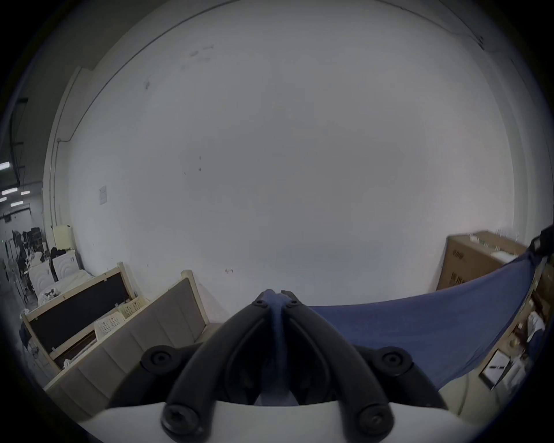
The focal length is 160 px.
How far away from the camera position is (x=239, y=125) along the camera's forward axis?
682 millimetres

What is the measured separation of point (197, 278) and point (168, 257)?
24.2 cm

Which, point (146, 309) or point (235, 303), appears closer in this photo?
point (146, 309)

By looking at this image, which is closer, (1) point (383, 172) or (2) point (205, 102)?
(1) point (383, 172)

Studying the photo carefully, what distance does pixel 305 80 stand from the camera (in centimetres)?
58.4

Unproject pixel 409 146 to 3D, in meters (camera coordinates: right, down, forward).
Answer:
(0.624, -0.360, 0.556)

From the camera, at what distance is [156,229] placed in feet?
2.818

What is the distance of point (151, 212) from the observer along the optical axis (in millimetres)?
844

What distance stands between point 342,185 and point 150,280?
4.667ft

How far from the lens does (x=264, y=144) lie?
682 millimetres

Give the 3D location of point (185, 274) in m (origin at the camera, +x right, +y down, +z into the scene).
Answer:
(-0.540, 0.309, 0.837)

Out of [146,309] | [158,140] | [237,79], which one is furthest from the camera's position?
[158,140]

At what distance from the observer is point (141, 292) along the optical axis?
1010 millimetres

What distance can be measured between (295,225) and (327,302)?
1.474 feet

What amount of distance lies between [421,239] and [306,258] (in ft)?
2.020

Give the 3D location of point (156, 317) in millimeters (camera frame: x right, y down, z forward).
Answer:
(-546, 431, 529)

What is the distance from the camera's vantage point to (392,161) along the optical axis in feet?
1.942

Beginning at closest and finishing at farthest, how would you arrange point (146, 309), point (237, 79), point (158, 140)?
point (146, 309) < point (237, 79) < point (158, 140)

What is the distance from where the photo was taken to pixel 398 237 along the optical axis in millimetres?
649

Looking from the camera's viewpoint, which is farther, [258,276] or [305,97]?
[258,276]

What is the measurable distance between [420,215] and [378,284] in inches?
16.10

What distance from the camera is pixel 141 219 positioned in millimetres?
869

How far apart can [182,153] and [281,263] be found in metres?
0.786
